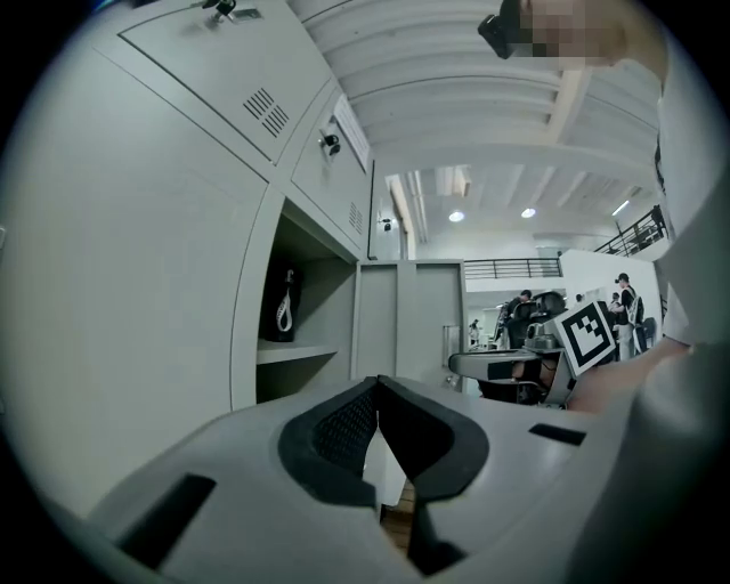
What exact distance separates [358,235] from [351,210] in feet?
0.212

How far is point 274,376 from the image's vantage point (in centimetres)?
44.6

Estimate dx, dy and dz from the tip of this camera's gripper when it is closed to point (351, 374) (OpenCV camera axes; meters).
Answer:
(-0.047, 0.139, 0.269)

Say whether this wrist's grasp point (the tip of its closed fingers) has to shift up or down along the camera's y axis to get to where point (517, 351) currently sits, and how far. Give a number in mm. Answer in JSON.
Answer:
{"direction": "down", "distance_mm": 24}

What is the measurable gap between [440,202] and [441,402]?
582.2cm

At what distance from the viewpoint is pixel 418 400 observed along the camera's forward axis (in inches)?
2.89

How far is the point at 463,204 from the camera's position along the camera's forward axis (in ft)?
14.810

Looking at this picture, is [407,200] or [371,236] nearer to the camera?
[371,236]

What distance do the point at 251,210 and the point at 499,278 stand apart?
22.688 ft

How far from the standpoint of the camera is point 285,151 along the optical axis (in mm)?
191

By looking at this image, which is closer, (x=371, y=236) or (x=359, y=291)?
(x=359, y=291)

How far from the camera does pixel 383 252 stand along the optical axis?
0.579 meters

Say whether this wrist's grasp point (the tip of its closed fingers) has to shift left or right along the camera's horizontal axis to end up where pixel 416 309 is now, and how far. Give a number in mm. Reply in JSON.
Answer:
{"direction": "right", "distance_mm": 101}

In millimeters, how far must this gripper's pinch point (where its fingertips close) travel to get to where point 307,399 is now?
51

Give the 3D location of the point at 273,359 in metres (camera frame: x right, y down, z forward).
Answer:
(-0.140, 0.100, 0.226)

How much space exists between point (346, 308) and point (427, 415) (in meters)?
0.375

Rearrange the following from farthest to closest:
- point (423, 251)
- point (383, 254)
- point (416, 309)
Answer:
point (423, 251), point (383, 254), point (416, 309)

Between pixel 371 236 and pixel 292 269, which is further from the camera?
pixel 371 236

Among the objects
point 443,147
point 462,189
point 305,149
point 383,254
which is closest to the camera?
point 305,149

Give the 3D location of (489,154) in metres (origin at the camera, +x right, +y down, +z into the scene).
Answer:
(1.055, -1.202, 1.072)

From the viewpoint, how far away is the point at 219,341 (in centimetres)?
12.5

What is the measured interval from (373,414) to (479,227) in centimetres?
679.1

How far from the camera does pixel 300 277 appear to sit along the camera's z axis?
0.430 metres

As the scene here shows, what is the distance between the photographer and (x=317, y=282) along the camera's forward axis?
0.468 m

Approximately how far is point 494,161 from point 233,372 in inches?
80.21

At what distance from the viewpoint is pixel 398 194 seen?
166.59 inches

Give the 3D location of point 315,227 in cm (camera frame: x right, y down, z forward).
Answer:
(-9.0, -11.0, 27.6)
